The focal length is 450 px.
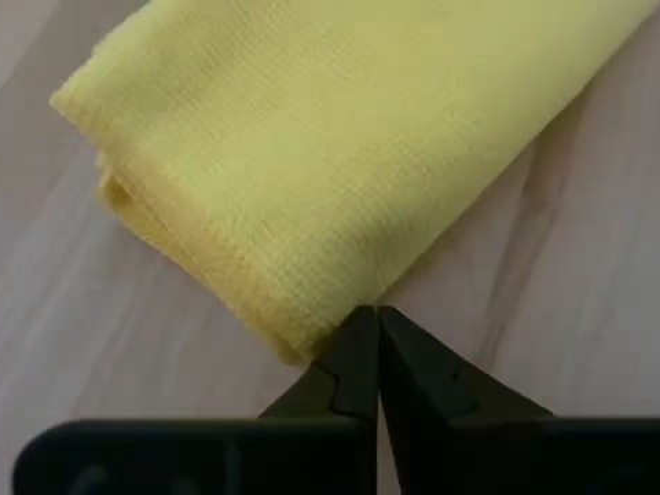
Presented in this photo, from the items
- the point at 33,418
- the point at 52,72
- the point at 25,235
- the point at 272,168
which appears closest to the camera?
the point at 272,168

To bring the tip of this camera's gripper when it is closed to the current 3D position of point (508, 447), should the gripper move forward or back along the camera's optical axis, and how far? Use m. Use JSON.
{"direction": "back", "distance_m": 0.067}

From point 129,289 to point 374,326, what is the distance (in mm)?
81

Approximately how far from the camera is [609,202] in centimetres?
12.0

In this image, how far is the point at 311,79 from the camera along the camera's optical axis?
0.110 metres

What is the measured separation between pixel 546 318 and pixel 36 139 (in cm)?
17.6

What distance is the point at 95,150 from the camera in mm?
153

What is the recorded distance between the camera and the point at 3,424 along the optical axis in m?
0.125

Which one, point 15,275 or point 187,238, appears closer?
point 187,238

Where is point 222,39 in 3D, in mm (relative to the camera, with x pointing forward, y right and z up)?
(112, -27, 52)

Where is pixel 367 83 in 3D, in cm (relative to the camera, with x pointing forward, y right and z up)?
(10.8, 0.9, 4.0)

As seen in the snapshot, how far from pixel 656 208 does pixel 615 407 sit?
55 mm

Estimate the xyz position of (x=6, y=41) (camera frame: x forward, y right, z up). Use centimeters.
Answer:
(17.9, -12.9, 8.2)

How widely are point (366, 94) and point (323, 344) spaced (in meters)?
0.060

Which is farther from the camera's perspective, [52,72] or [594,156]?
[52,72]

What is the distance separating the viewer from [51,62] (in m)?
0.171

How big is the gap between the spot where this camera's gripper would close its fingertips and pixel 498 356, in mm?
32

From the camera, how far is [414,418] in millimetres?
71

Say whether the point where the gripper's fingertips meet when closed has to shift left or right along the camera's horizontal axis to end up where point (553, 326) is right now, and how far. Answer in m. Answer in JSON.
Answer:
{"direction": "right", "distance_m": 0.045}

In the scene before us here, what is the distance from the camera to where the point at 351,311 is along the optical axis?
10.3cm

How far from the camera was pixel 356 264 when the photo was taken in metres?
0.101

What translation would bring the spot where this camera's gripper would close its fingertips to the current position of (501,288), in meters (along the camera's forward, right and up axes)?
(0.008, 0.034, 0.010)

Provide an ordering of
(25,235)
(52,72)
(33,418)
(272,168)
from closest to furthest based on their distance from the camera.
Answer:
(272,168) < (33,418) < (25,235) < (52,72)

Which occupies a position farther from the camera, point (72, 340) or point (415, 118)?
point (72, 340)

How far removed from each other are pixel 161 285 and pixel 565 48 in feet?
0.423

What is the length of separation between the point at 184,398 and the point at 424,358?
0.074 metres

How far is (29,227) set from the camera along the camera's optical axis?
0.480ft
